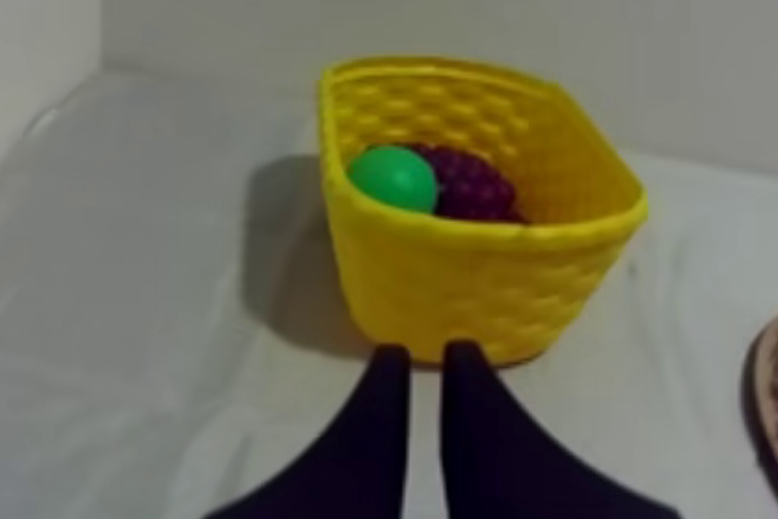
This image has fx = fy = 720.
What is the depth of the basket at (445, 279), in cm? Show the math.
True span: about 17.9 cm
Opposite edges: (328, 211), (646, 211)
Apparent span = 646 - 328 = 318 px
Depth = focal length * true span / apparent span = 720 * 17.9 / 318 = 40.5 cm
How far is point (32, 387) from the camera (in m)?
0.36
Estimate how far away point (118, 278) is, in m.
0.46
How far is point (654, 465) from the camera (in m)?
0.38
